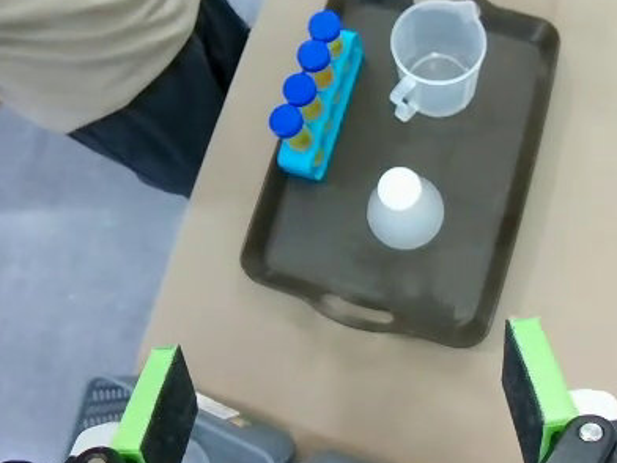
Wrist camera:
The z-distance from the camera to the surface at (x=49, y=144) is 1.837 meters.
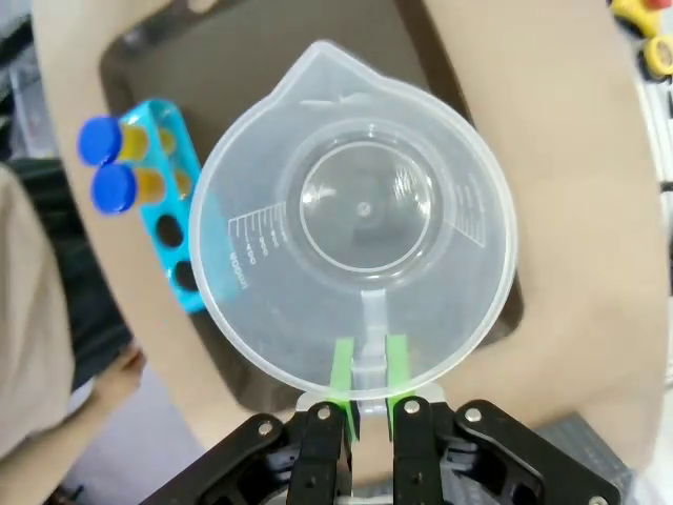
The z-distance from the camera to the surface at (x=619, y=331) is 0.353 meters.
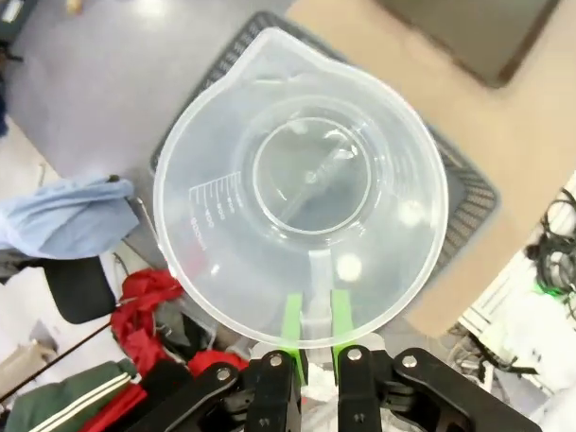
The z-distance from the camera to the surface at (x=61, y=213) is 1.136 meters.
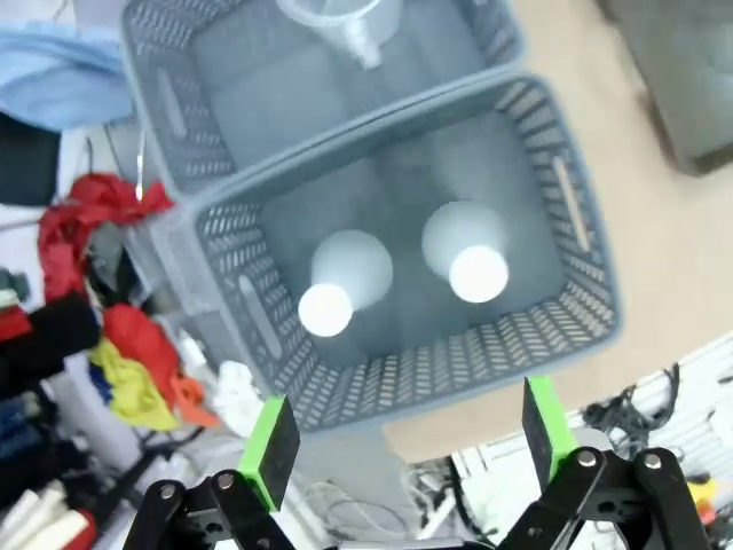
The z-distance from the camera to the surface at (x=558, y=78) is 0.360 meters.
